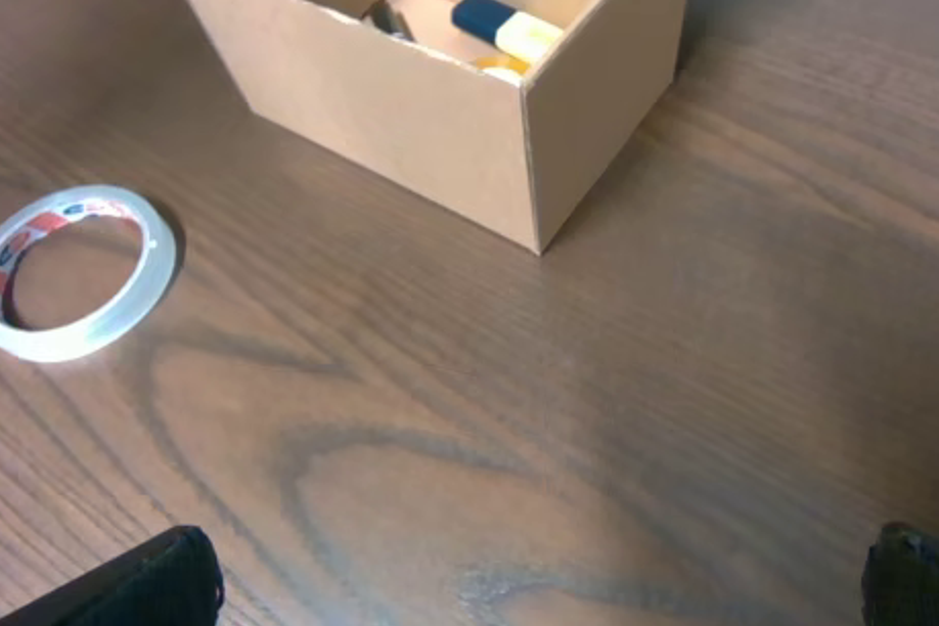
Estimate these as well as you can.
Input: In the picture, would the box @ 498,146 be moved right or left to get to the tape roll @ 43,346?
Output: Left.
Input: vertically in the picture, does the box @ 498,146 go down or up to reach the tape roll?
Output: Down.
